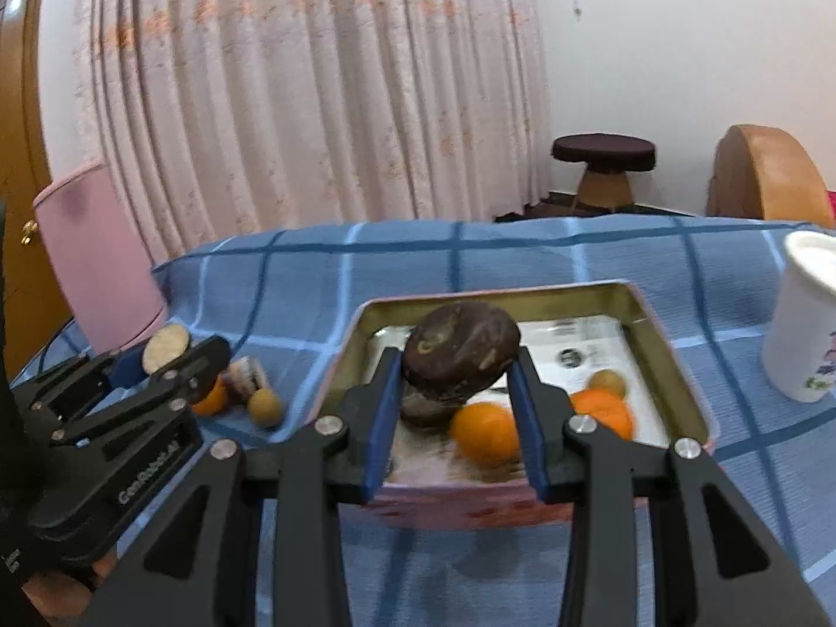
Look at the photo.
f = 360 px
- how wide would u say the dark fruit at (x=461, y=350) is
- 1.2 inches.
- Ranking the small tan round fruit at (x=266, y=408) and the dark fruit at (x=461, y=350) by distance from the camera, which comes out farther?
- The small tan round fruit.
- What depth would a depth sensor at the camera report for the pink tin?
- 6.3 inches.
